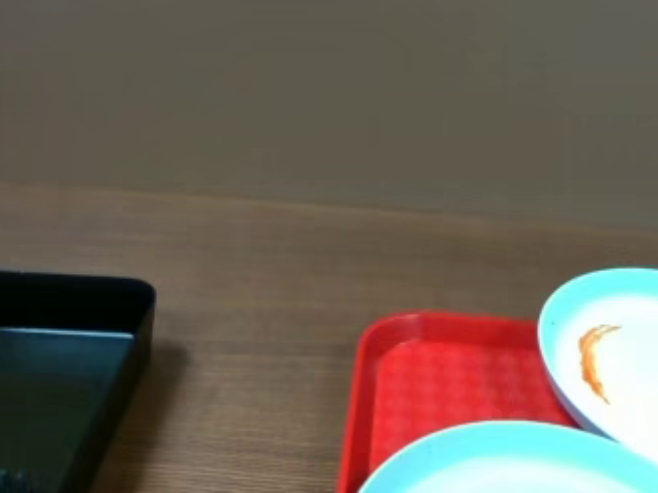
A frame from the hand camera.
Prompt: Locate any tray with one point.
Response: (428, 365)

